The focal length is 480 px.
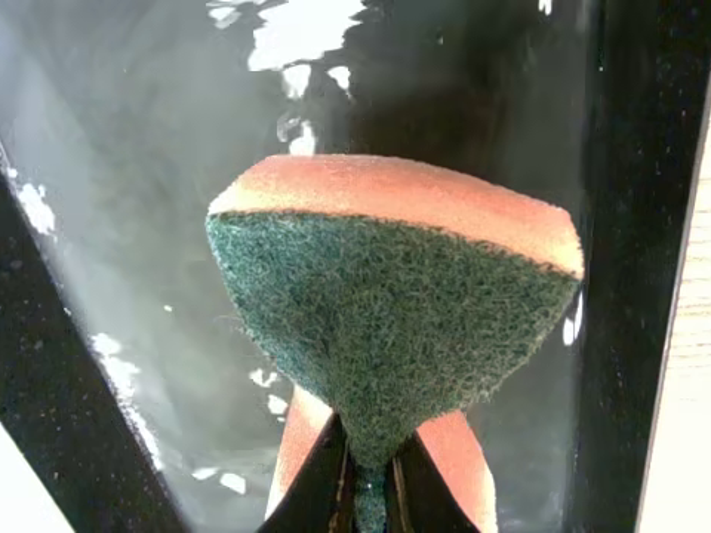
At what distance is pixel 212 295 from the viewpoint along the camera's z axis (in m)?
0.16

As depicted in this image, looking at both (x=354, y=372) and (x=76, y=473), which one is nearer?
(x=354, y=372)

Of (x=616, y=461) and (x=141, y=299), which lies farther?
(x=141, y=299)

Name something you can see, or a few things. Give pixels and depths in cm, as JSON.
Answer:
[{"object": "black tray", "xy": [639, 222], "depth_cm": 11.1}]

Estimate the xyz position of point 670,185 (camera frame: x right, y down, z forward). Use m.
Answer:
(0.065, -0.017, 0.097)

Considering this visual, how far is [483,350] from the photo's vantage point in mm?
72

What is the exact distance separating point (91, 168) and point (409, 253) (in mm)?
122

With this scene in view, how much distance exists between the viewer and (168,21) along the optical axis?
0.12m

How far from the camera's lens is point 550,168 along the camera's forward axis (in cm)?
13.0

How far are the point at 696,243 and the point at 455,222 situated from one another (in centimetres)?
11.3

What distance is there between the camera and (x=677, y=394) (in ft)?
0.54

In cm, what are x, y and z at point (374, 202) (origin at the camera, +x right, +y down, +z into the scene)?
(0.3, -0.9, 6.7)

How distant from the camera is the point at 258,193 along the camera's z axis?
2.88 inches

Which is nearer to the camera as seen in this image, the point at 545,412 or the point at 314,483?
the point at 314,483

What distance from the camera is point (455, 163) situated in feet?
0.44

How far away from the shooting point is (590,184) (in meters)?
0.13

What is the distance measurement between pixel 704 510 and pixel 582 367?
0.10 m

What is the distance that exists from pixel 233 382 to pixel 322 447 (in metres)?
0.11
